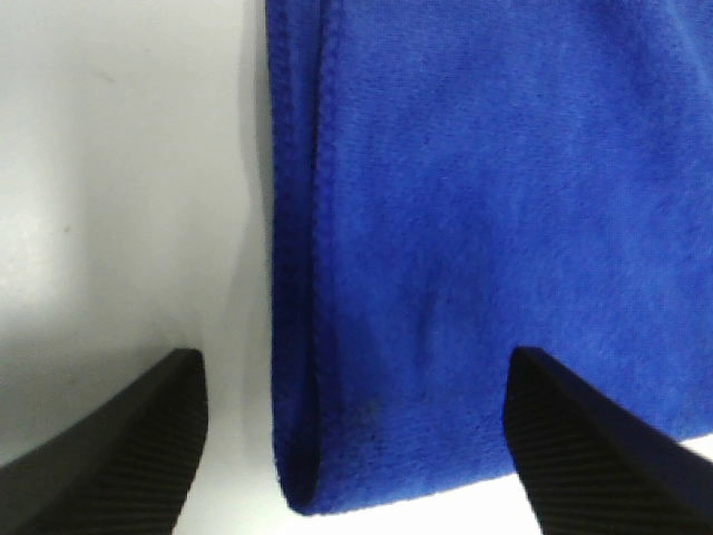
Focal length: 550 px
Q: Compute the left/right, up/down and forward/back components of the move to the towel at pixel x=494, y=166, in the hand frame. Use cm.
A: The move is 3.7 centimetres right, 4.0 centimetres up and 4.0 centimetres forward.
